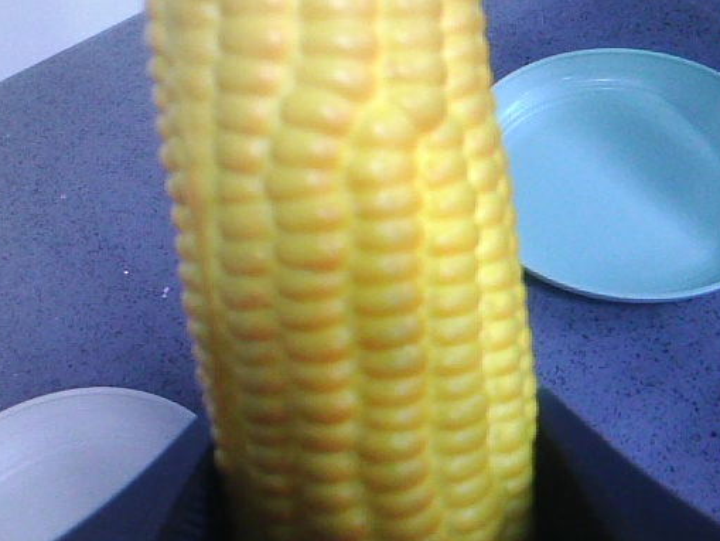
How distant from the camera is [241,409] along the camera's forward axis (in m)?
0.090

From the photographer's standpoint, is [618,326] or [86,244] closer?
[618,326]

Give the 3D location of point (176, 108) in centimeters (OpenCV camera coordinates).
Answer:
(-2.3, -2.0, 8.7)

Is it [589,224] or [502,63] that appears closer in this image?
[589,224]

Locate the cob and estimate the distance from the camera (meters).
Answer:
[354, 279], 0.082 meters

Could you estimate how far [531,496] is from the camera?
0.094 m

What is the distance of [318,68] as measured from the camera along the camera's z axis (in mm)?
80

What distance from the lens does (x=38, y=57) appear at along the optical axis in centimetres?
57.5

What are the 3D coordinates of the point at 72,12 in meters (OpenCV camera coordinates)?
(-0.233, -0.210, 0.572)

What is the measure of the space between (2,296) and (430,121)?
417mm

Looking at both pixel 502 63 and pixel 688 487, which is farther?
pixel 502 63

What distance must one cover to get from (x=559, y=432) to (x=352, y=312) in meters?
0.036

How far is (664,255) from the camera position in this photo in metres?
0.381

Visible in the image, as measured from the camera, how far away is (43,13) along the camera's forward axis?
1.838ft

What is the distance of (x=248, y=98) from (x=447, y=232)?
29 mm

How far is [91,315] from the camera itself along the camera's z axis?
16.42 inches

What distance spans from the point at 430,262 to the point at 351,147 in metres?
0.017

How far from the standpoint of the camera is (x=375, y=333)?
0.272 ft
